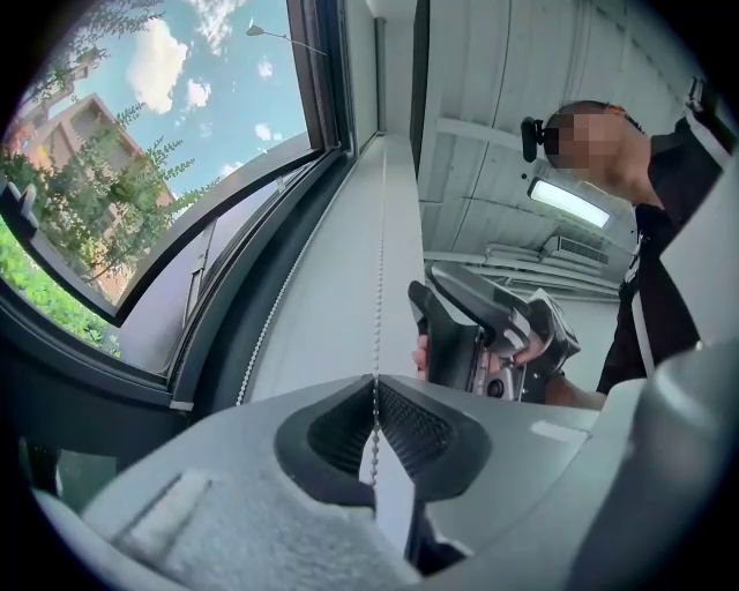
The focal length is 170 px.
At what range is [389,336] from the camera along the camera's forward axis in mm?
223

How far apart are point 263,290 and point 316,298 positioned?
3.27 inches

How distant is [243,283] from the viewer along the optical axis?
23.0cm

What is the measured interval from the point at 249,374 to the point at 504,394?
28.6 cm

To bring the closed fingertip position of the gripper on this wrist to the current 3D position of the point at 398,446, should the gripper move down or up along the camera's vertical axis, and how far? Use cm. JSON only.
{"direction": "down", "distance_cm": 3.7}

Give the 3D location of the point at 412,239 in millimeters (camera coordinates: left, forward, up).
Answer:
(-84, 322, 102)

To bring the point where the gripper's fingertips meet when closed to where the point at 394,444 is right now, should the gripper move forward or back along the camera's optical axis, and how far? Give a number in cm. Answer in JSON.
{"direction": "back", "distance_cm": 2.4}

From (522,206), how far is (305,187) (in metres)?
2.018

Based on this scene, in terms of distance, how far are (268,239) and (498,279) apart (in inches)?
91.80

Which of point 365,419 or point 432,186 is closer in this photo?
point 365,419

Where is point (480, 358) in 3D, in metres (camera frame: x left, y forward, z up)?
(-0.106, 0.143, -0.063)

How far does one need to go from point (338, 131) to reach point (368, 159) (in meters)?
0.190

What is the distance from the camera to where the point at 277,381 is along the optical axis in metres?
0.197

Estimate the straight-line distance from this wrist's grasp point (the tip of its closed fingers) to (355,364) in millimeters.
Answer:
106

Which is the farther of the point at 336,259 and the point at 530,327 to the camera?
the point at 336,259

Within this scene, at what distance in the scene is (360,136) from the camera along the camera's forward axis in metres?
0.560

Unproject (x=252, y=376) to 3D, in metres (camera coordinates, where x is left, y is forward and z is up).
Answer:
(0.161, 0.200, -0.116)

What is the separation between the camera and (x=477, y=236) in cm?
172.4

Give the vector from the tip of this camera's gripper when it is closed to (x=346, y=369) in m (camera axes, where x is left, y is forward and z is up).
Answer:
(0.035, 0.093, -0.042)

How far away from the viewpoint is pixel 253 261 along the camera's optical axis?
9.50 inches

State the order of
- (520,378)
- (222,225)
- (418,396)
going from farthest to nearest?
(222,225), (520,378), (418,396)

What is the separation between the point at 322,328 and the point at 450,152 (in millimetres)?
1657

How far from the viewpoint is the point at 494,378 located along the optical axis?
112mm

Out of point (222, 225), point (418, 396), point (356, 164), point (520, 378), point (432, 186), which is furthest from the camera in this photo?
point (432, 186)

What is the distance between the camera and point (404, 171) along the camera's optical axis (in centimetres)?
51.6

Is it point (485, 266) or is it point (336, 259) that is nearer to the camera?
point (336, 259)

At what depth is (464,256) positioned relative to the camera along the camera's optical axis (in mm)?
1654
